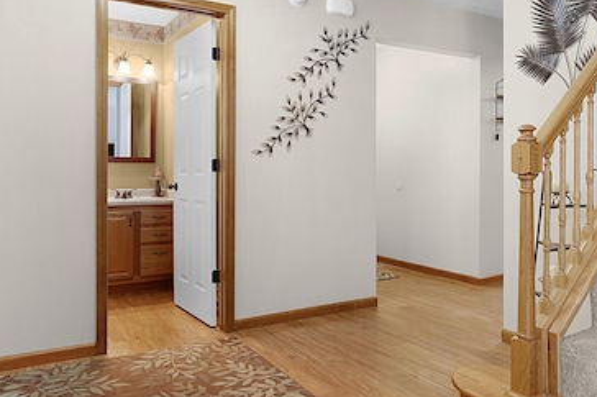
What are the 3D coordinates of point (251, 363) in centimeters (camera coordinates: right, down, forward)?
(-26, 92, 294)

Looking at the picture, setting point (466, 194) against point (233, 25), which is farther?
point (466, 194)

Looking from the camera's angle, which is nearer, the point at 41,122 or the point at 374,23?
the point at 41,122

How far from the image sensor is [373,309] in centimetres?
409

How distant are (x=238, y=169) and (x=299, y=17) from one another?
3.94 ft

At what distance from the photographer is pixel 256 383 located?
8.77 ft

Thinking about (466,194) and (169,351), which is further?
(466,194)

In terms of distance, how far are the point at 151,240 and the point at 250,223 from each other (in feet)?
4.67

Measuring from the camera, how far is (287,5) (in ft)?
12.0

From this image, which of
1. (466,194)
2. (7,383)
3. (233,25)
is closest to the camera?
(7,383)

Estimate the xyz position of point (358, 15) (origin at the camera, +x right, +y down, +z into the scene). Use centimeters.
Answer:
(46, -141, 396)

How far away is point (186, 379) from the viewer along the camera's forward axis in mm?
2714

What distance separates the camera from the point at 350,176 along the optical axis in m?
4.00

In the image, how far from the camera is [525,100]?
3.18 m

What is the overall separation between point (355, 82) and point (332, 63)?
0.25 metres

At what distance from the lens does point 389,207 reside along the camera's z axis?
596 centimetres

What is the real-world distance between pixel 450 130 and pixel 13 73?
381cm

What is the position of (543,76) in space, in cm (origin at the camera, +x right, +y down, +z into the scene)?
(146, -73, 306)

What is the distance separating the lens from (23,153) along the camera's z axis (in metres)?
2.82

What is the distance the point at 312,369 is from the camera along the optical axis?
113 inches

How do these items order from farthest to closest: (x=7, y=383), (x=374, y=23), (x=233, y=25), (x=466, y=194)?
(x=466, y=194)
(x=374, y=23)
(x=233, y=25)
(x=7, y=383)

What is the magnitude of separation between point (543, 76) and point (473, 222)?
2058 mm

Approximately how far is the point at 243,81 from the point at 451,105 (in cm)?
246
